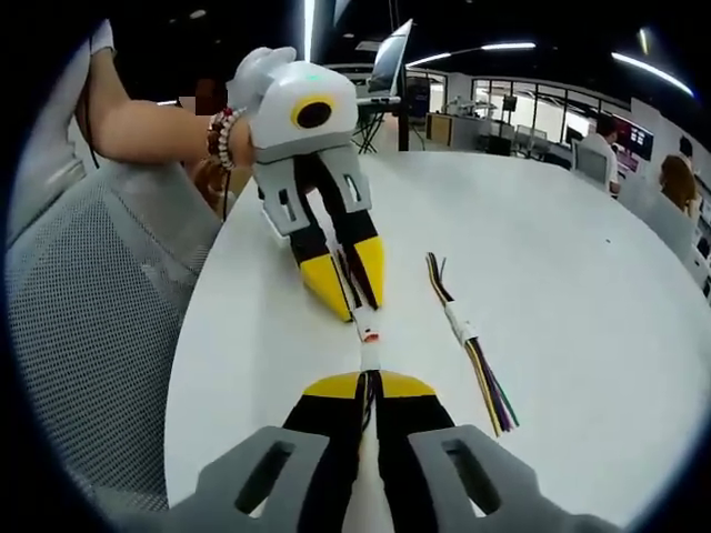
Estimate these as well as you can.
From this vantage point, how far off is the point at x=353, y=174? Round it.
17cm
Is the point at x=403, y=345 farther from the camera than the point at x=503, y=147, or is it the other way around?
the point at x=503, y=147
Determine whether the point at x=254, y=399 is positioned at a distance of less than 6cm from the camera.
no
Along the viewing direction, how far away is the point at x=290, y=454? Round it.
5cm
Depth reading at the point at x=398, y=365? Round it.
14cm
